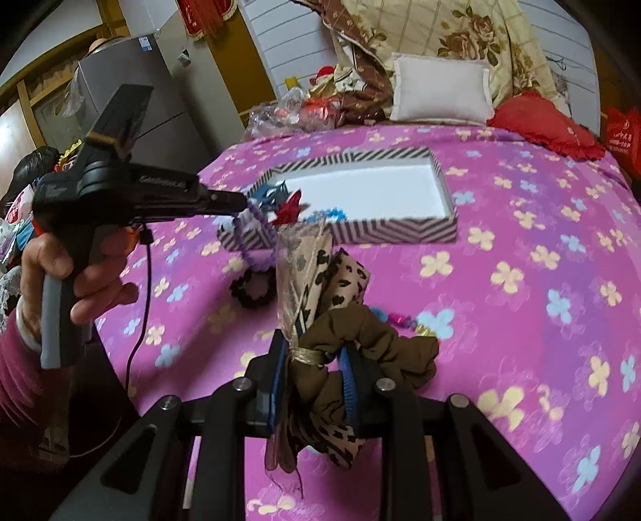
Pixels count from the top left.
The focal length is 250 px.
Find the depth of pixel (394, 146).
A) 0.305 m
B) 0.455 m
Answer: B
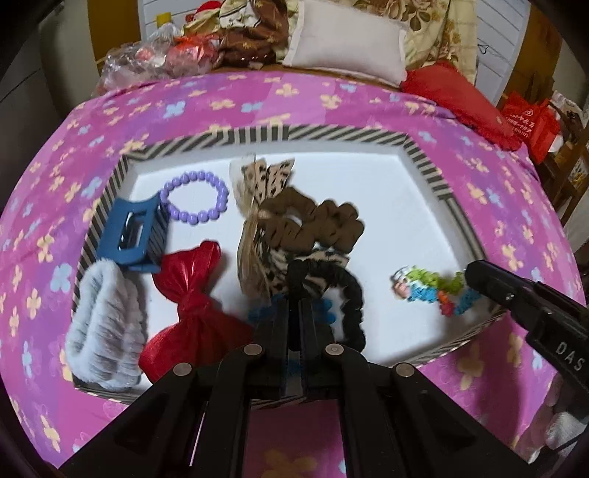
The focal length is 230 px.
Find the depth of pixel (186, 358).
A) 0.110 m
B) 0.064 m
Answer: A
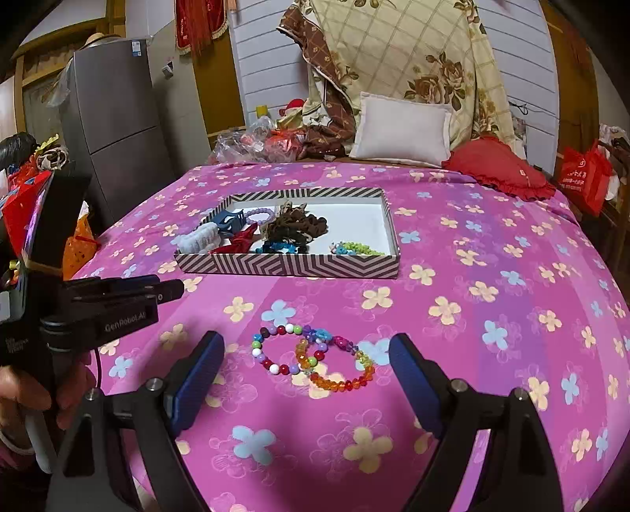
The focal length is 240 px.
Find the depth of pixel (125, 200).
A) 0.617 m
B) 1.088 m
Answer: B
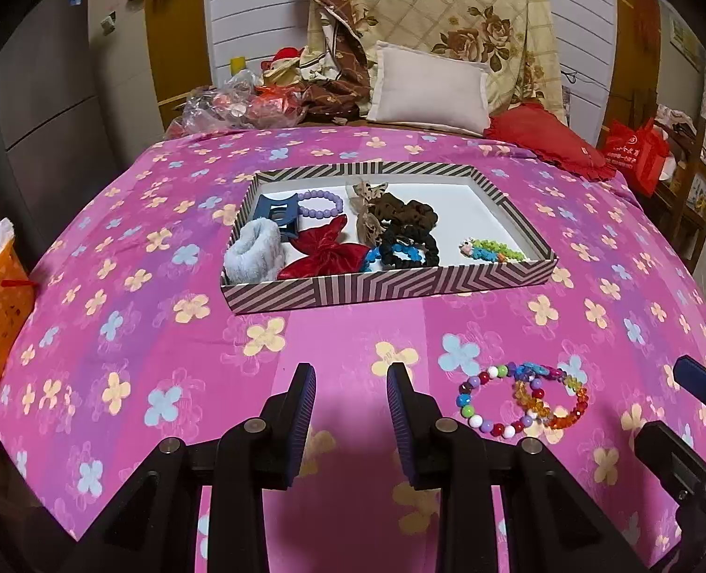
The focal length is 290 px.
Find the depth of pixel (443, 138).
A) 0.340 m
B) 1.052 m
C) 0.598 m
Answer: C
